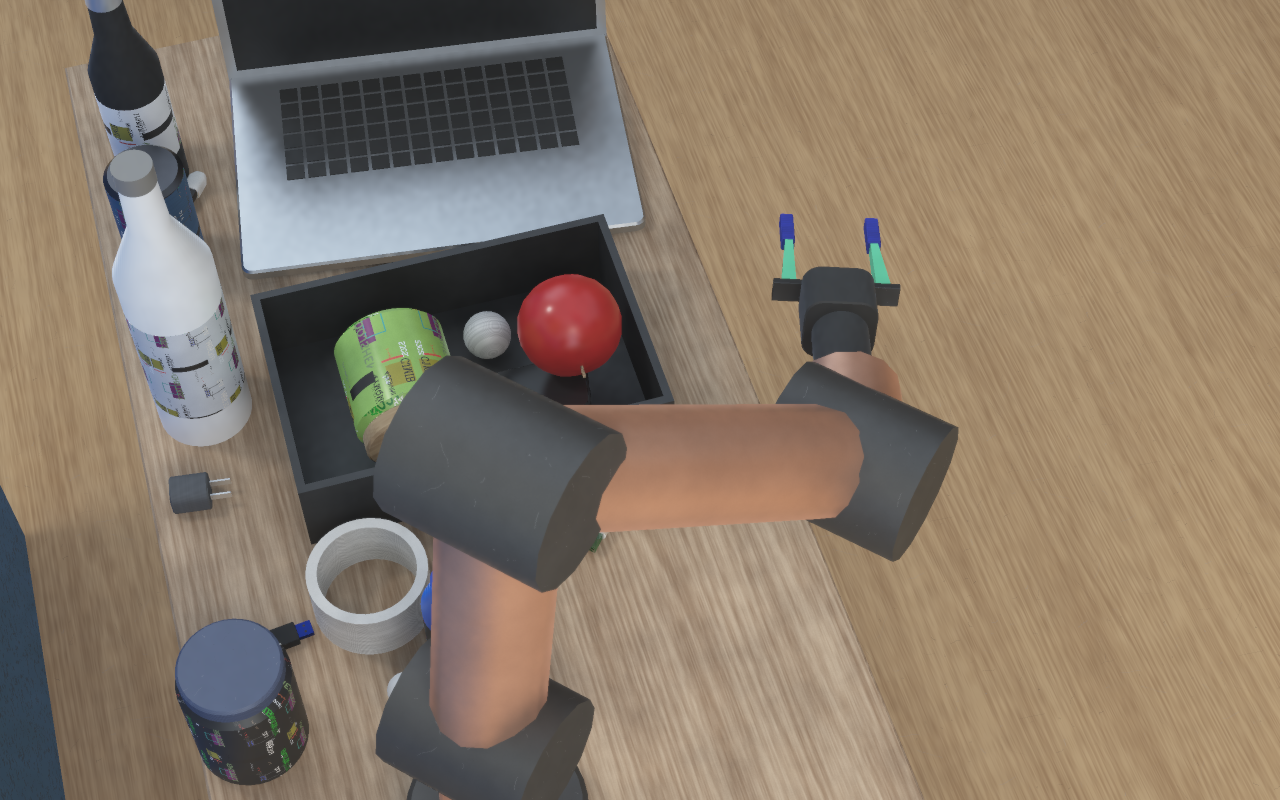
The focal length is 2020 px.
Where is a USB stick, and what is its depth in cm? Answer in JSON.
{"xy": [293, 633], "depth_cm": 154.7}
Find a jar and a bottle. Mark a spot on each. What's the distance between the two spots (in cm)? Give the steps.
Jar: pixel (241, 701), depth ≈ 139.5 cm
Bottle: pixel (176, 313), depth ≈ 151.3 cm
Offset in the image plane ≈ 28.2 cm
Depth offset = 151.3 − 139.5 = 11.8 cm
Distance = √(offset in the image plane² + depth offset²) = √(28.2² + 11.8²) = 30.6 cm
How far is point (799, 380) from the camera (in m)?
1.339
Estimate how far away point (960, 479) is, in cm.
253.8
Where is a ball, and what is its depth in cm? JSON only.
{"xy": [487, 335], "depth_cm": 167.2}
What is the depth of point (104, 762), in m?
2.317
